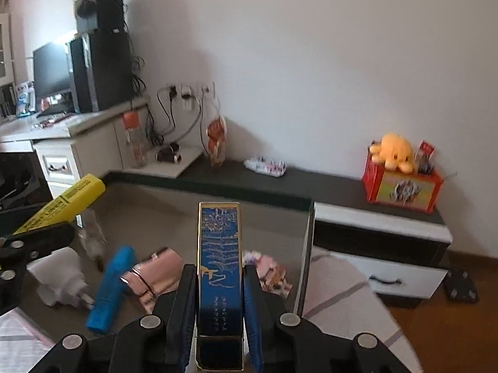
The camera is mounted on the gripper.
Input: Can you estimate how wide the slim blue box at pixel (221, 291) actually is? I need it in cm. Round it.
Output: Just about 2 centimeters.
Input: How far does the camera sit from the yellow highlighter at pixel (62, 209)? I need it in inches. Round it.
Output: Roughly 6 inches from the viewpoint.
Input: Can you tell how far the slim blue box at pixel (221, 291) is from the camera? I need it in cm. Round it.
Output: Depth: 10 centimeters.
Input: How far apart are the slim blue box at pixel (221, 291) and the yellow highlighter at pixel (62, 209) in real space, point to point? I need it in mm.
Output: Best guess: 126 millimeters.
